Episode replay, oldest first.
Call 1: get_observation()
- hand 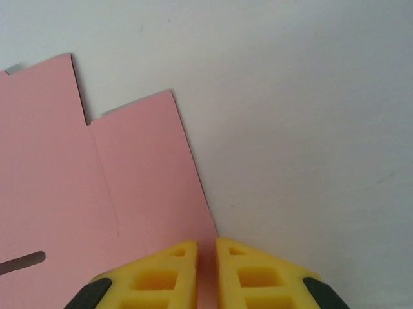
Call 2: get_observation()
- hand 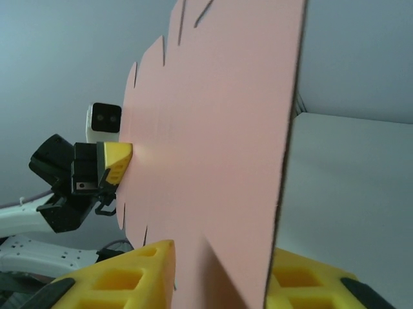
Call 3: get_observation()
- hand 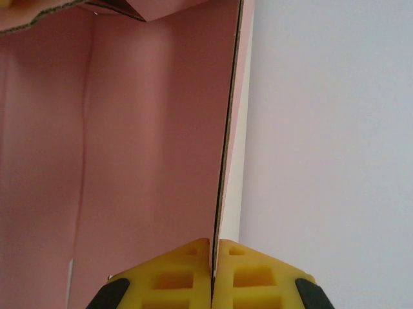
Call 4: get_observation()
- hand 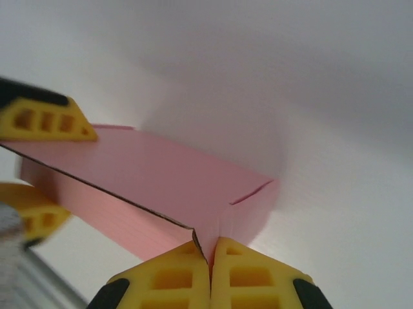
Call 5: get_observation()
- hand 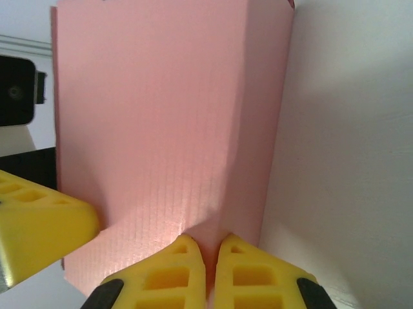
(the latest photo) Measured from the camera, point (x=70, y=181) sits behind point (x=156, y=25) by 44 mm.
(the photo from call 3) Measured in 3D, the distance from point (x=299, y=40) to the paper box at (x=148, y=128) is 392 mm.
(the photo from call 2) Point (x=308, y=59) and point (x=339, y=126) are 235 mm apart.
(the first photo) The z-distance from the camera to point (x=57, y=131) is 106 mm.
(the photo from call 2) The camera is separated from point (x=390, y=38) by 530 mm.
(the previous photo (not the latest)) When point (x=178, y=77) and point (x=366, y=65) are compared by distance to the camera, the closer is point (x=366, y=65).
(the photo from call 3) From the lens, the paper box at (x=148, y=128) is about 116 mm away.
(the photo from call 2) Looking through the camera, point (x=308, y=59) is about 783 mm away.
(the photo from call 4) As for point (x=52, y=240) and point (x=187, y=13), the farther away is point (x=52, y=240).
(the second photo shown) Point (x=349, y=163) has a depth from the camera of 580 mm.
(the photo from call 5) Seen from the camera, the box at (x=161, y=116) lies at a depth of 95 mm.
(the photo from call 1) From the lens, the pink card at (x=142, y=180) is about 95 mm away.
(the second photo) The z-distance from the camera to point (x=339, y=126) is 722 mm.
